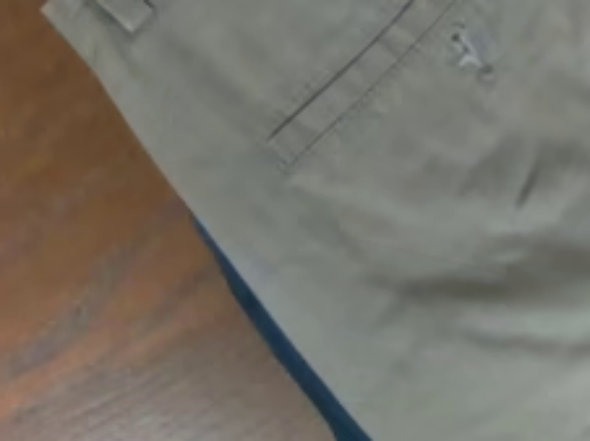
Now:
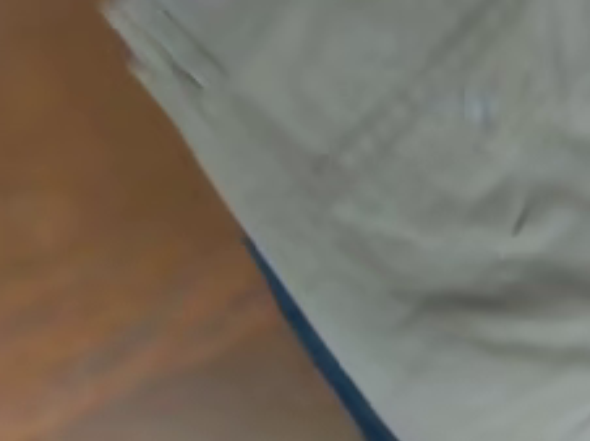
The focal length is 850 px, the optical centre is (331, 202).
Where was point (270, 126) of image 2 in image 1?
[215, 79]
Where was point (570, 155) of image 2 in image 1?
[585, 108]
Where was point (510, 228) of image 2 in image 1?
[512, 200]
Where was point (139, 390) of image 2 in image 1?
[70, 394]
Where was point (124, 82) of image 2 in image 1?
[30, 19]
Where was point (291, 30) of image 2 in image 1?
out of view
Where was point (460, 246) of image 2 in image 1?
[452, 222]
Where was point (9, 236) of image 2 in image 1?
out of view
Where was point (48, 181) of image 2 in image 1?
out of view
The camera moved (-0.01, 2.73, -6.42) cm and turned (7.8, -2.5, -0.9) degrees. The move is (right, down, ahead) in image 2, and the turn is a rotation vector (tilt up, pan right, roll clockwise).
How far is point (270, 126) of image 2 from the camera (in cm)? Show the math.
Same point in image 1: (215, 79)
Lens distortion: small
Without the rotation = (215, 79) rotated by (-7.8, 2.5, 0.9) degrees = (255, 194)
Shift in y = 194 − 126 = 68 px
Pixels from centre = 194 − 202 = -8 px
Depth = (focal length × move down − pixels from centre × move ahead) / shift = (850 × 2.73 − (-8) × (-6.42)) / 68 = (2320.5 − 51.36) / 68 = 2269.14 / 68 = 33.4 cm
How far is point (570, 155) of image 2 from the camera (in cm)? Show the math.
Same point in image 1: (585, 108)
Lens distortion: small
Without the rotation = (585, 108) rotated by (-7.8, 2.5, 0.9) degrees = (625, 228)
Shift in y = 228 − 155 = 73 px
Pixels from centre = 228 − 202 = 26 px
Depth = (focal length × move down − pixels from centre × move ahead) / shift = (850 × 2.73 − 26 × (-6.42)) / 73 = (2320.5 − (-166.92)) / 73 = 2487.42 / 73 = 34.1 cm
